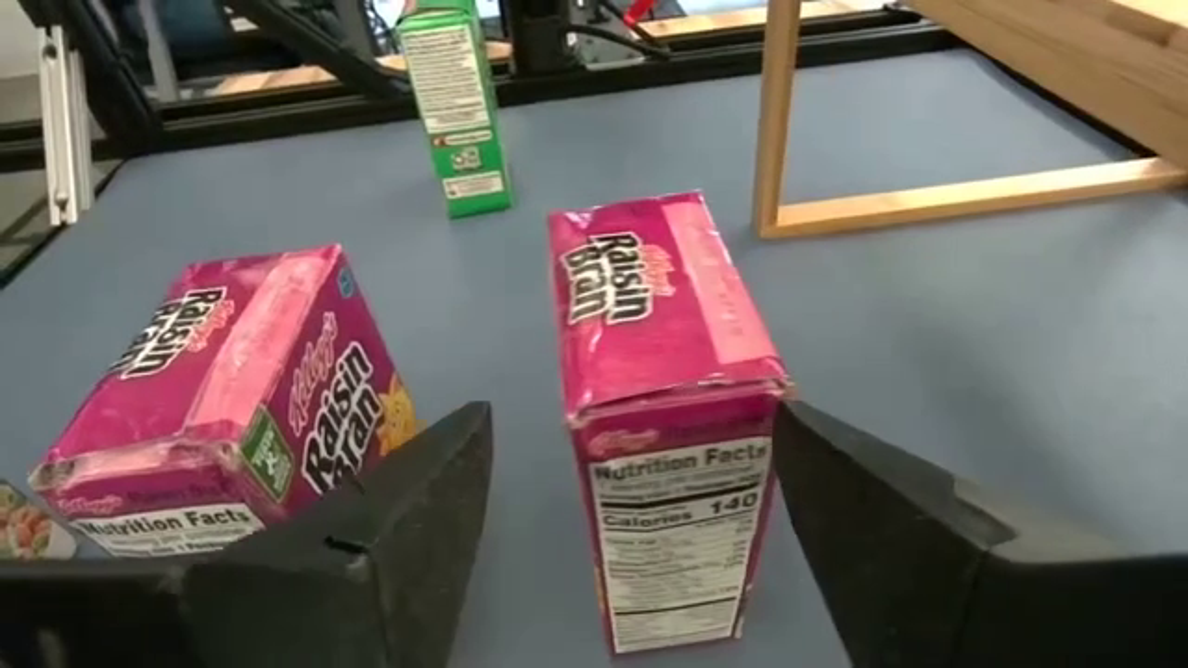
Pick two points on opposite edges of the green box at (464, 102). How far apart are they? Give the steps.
Actual size ≈ 4.2 cm
Opposite edges: (420, 113), (493, 95)
Size in the image = √((493 − 420)² + (113 − 95)²) = 75 px
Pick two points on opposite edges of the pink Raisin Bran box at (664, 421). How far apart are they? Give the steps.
Actual size ≈ 3.6 cm
Opposite edges: (572, 435), (776, 405)
Size in the image = √((776 − 572)² + (435 − 405)²) = 206 px
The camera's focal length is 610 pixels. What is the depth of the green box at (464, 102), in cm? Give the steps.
Depth = focal length × actual size / size in the image = 610 × 4.2 / 75 = 34.2 cm
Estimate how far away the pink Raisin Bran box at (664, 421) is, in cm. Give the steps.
Depth = focal length × actual size / size in the image = 610 × 3.6 / 206 = 10.7 cm
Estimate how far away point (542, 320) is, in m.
0.312
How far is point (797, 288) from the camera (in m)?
0.311
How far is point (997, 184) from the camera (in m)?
0.346
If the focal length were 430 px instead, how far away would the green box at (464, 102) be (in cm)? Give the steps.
Depth = focal length × actual size / size in the image = 430 × 4.2 / 75 = 24.1 cm
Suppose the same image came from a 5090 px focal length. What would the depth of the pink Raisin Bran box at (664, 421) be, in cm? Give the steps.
Depth = focal length × actual size / size in the image = 5090 × 3.6 / 206 = 89.0 cm
